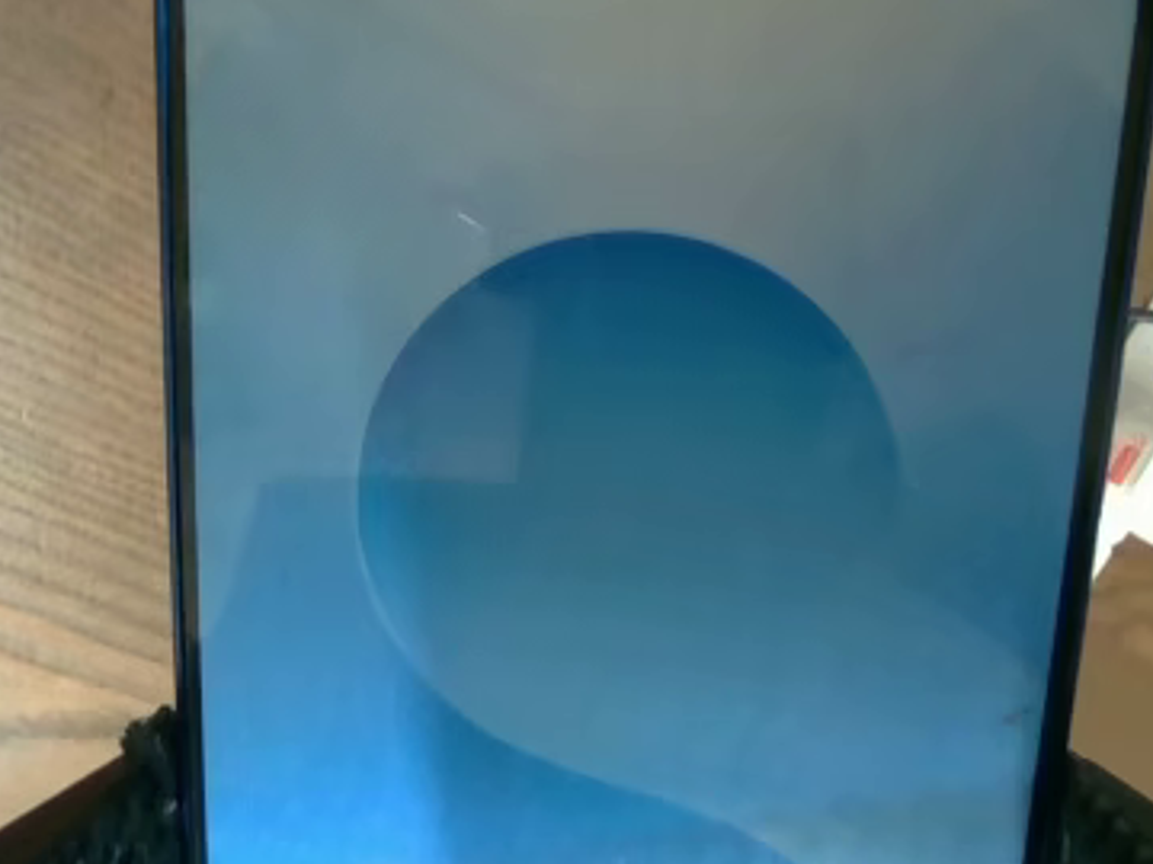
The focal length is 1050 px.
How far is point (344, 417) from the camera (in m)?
0.084
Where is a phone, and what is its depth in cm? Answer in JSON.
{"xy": [658, 145], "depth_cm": 7.8}
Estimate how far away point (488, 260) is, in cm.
8.1
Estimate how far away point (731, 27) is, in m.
0.075
